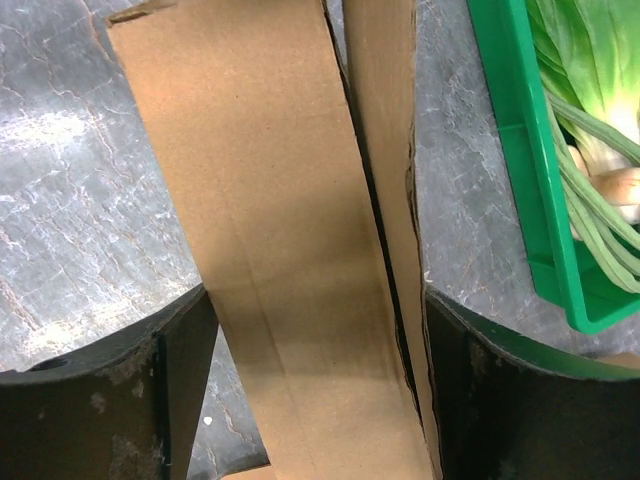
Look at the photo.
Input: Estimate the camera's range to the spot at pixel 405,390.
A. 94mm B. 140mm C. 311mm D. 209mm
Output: B
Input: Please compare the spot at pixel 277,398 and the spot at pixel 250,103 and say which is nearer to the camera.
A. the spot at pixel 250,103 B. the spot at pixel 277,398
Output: A
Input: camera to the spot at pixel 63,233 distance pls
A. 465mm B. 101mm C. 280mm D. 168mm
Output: C
